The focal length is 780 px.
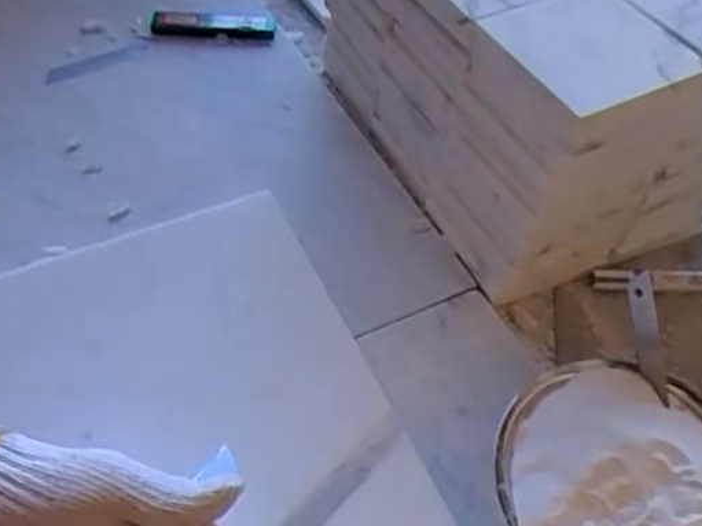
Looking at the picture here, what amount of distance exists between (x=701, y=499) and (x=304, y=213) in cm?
33.5

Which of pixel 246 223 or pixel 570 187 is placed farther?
pixel 246 223

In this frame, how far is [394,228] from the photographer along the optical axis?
0.60m

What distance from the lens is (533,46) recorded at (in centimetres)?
47.5

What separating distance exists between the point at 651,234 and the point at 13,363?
463 millimetres

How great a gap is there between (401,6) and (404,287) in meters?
0.20

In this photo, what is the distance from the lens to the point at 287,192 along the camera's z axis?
616 millimetres

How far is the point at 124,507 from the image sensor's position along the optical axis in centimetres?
37.7

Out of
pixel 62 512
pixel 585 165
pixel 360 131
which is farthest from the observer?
pixel 360 131

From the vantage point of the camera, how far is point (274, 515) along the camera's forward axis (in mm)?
446

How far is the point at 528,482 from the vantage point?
435 millimetres

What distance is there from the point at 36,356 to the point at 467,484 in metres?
0.29

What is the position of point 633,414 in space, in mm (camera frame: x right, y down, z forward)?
(165, 88, 457)

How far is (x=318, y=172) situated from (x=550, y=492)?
12.31 inches

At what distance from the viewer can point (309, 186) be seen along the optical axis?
621mm

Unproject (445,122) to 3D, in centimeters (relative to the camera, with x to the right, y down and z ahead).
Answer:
(6.9, -10.2, 56.9)

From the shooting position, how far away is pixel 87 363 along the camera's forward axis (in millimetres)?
519

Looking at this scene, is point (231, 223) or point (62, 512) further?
point (231, 223)

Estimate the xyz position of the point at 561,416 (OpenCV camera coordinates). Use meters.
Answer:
(0.124, 0.091, 0.462)

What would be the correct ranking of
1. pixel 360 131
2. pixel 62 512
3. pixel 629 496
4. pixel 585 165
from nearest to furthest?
1. pixel 62 512
2. pixel 629 496
3. pixel 585 165
4. pixel 360 131

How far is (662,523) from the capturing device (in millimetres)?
415

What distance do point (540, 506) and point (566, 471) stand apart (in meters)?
0.03
